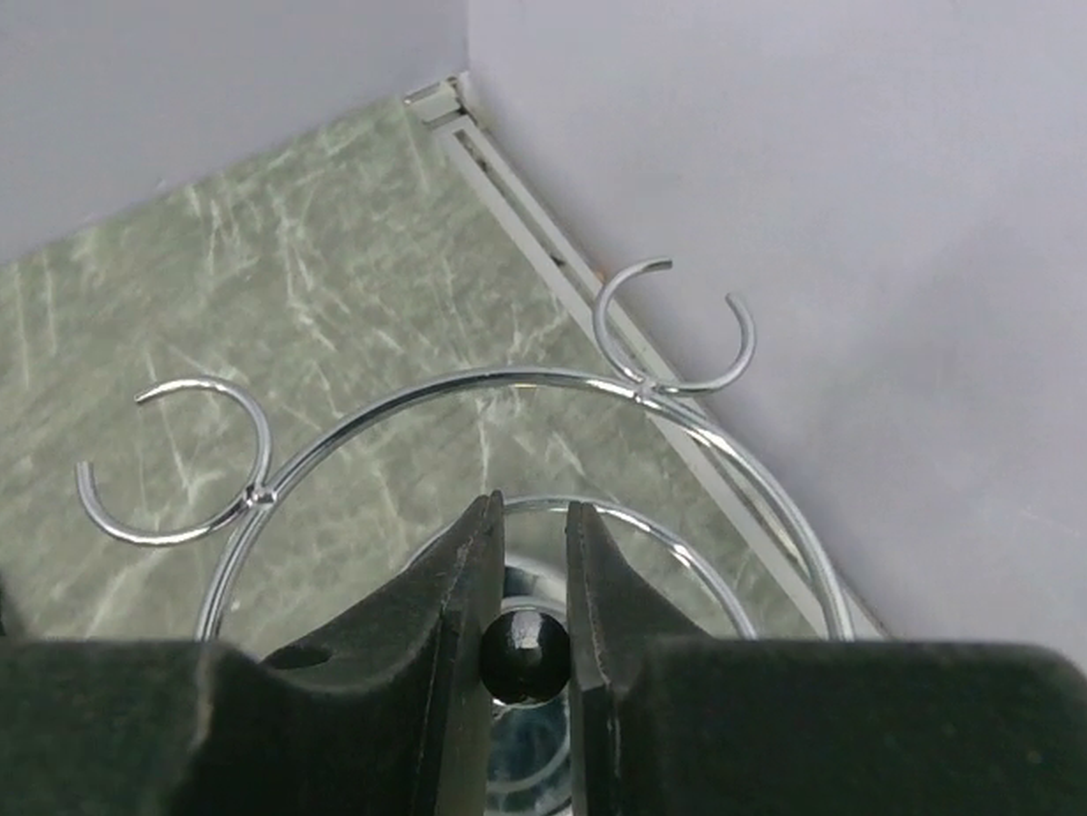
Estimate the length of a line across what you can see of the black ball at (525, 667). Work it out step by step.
Real size ≈ 1.3 cm
Edge pixels: (525, 610), (525, 703)
Size in pixels = 703 − 610 = 93 px
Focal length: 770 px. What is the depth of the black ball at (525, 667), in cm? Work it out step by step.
Depth = focal length × real size / size in pixels = 770 × 1.3 / 93 = 10.8 cm
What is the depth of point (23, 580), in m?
0.414
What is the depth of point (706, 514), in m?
0.472
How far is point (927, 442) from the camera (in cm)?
38.0
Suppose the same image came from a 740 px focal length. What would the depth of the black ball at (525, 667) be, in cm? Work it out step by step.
Depth = focal length × real size / size in pixels = 740 × 1.3 / 93 = 10.3 cm
